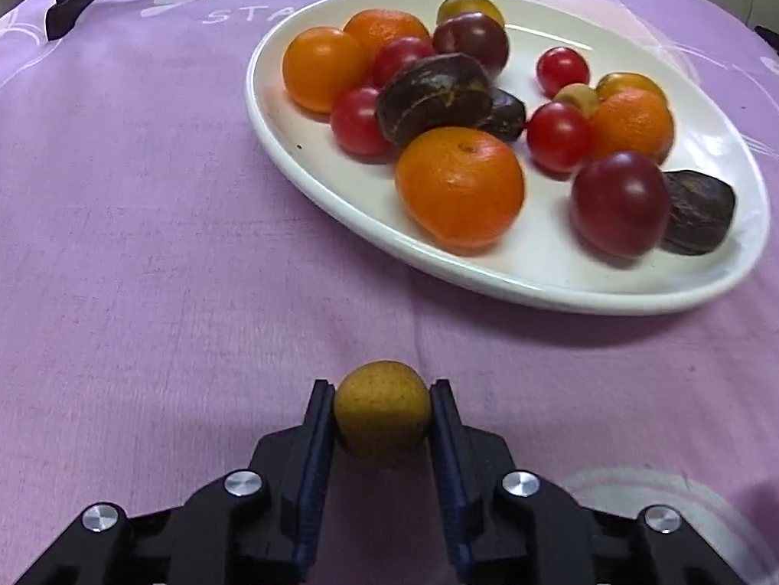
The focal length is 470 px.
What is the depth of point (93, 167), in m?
0.186
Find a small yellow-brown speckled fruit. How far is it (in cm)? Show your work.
Pixel: (382, 415)
Opposite edges: (334, 411), (430, 411)
Span in the image = 430 − 334 = 96 px
True span ≈ 2.3 cm
Depth = focal length × true span ÷ span in the image = 470 × 2.3 ÷ 96 = 11.3 cm
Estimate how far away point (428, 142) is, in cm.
14.6
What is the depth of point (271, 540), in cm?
7.0
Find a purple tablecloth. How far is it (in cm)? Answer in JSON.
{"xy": [79, 234], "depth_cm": 16.3}
